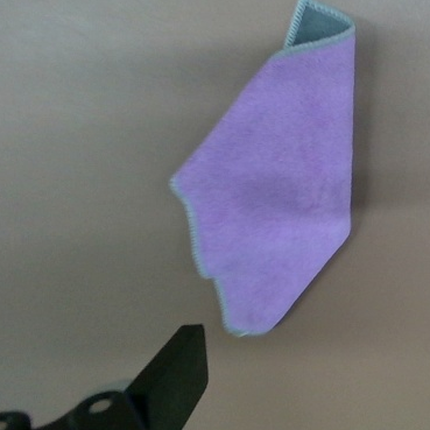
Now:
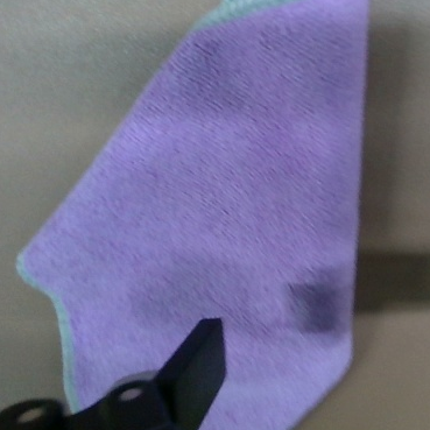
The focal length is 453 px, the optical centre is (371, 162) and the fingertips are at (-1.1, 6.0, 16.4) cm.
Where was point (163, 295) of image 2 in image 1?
[252, 195]
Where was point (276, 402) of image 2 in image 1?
[311, 254]
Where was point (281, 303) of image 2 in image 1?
[314, 195]
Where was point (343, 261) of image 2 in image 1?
[346, 170]
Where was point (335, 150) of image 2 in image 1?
[340, 115]
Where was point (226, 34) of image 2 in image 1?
[288, 61]
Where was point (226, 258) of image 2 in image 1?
[285, 174]
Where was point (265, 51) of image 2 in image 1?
[307, 69]
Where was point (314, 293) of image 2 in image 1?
[332, 187]
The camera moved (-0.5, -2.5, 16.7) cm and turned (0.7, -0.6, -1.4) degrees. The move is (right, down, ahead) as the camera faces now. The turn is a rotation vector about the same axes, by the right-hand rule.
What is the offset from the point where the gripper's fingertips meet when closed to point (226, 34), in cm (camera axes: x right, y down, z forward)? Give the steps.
Same point in image 1: (288, 61)
Lens distortion: small
Without the rotation = (288, 61) rotated by (-0.7, 0.6, 1.4) degrees = (296, 65)
Shift in x = 296 - 226 = 70 px
Pixels from centre = 296 - 371 = -75 px
Depth = (focal length * move right - pixels from centre * move ahead) / shift = (453 * (-0.5) - (-75) * 16.7) / 70 = (-226.5 - (-1252.5)) / 70 = 1026 / 70 = 14.7 cm
Right of the camera = (x - centre x) * depth / focal length = (226 - 371) * 14.7 / 453 = -4.7 cm
Down from the camera = (y - centre y) * depth / focal length = (34 - 162) * 14.7 / 453 = -4.2 cm
From the fingertips = (right, down, depth) - fingertips = (-4.7, -4.2, 14.7) - (-1.1, 6.0, 16.4) = (-3.6, -10.2, -1.7) cm
Would closing now pinch that exact spot? no
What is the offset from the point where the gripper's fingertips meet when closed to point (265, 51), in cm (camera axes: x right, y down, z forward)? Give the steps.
Same point in image 1: (307, 69)
Lens distortion: small
Without the rotation = (307, 69) rotated by (-0.7, 0.6, 1.4) degrees = (314, 73)
Shift in x = 314 - 265 = 49 px
Pixels from centre = 314 - 371 = -57 px
Depth = (focal length * move right - pixels from centre * move ahead) / shift = (453 * (-0.5) - (-57) * 16.7) / 49 = (-226.5 - (-951.9)) / 49 = 725.4 / 49 = 14.8 cm
Right of the camera = (x - centre x) * depth / focal length = (265 - 371) * 14.8 / 453 = -3.5 cm
Down from the camera = (y - centre y) * depth / focal length = (51 - 162) * 14.8 / 453 = -3.6 cm
From the fingertips = (right, down, depth) - fingertips = (-3.5, -3.6, 14.8) - (-1.1, 6.0, 16.4) = (-2.4, -9.6, -1.6) cm
Would closing now pinch that exact spot? no
